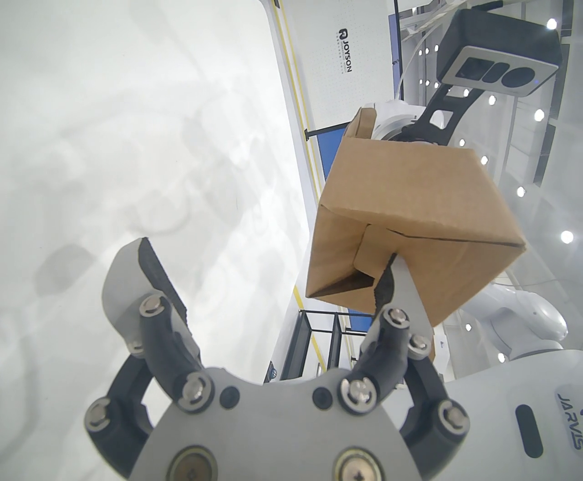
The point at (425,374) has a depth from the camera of 7.3 cm.
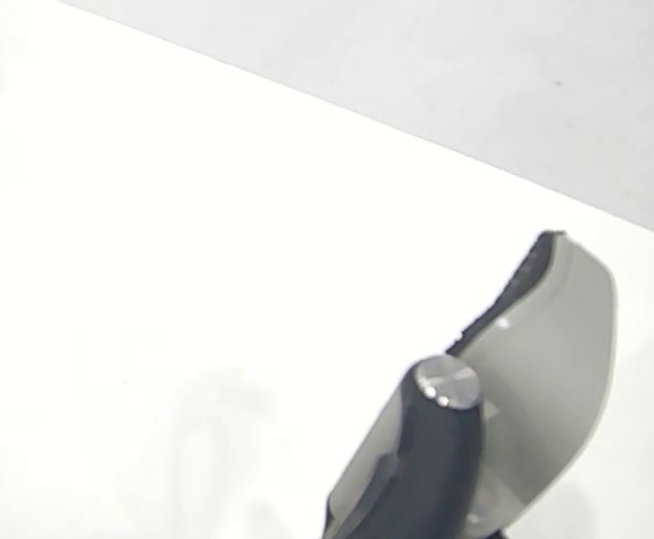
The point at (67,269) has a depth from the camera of 37.6 cm.
